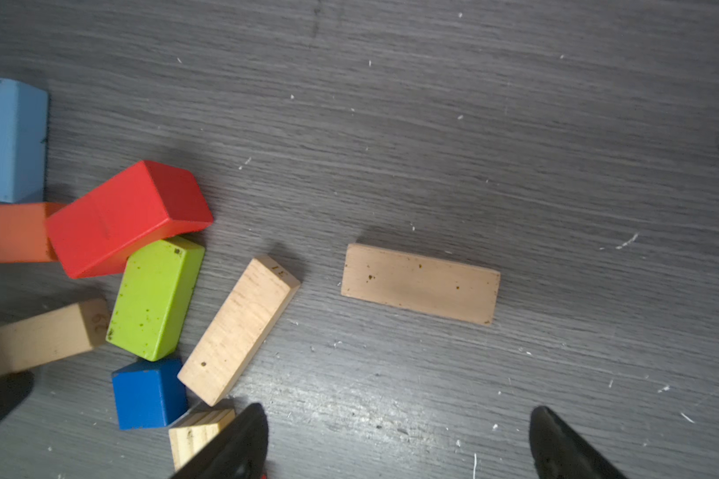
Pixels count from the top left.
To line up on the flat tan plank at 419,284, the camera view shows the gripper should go up.
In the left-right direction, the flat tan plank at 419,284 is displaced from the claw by 1 centimetre right.
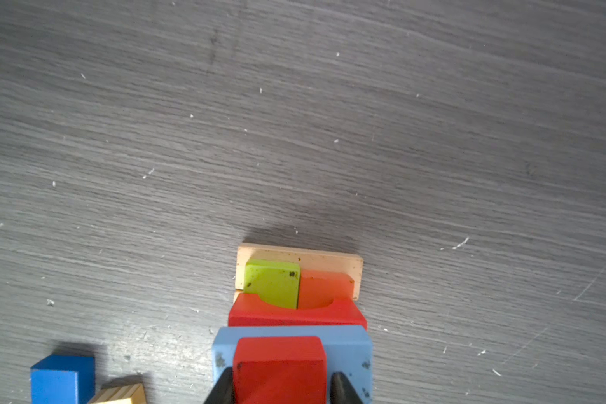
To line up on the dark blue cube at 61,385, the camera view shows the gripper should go down.
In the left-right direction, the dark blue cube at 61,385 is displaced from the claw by 14 centimetres left.
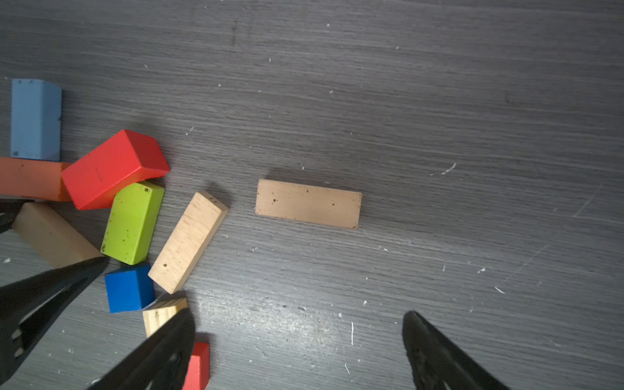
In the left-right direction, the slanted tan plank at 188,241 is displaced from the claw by 8 centimetres left.
